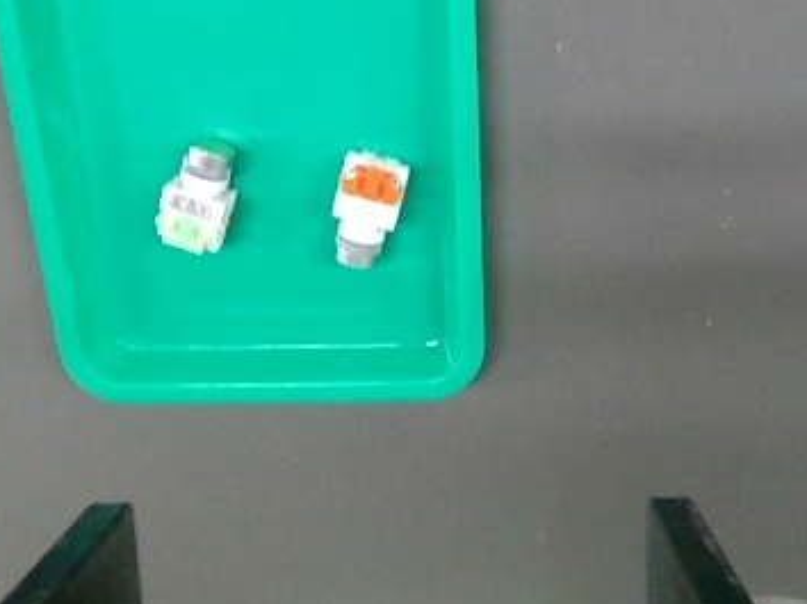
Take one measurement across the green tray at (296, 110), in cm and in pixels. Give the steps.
True span ≈ 26.4 cm
Endpoints: (12, 120), (477, 105)
Span in the image = √((477 - 12)² + (120 - 105)²) = 465 px
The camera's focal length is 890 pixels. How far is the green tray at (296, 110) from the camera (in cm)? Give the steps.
Depth = focal length × true span / span in the image = 890 × 26.4 / 465 = 50.5 cm
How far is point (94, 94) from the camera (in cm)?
52.1
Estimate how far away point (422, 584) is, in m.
0.63
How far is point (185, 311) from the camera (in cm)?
56.7
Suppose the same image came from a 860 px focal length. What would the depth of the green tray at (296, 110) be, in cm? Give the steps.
Depth = focal length × true span / span in the image = 860 × 26.4 / 465 = 48.8 cm
